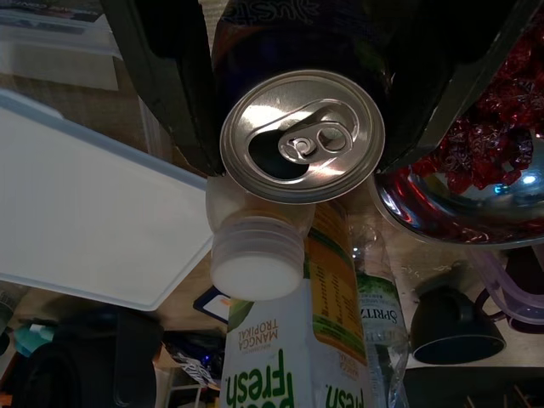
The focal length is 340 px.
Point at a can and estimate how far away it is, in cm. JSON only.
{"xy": [301, 70], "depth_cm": 7.3}
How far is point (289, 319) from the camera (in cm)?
19.7
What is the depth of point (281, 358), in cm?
18.7
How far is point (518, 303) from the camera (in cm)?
24.6
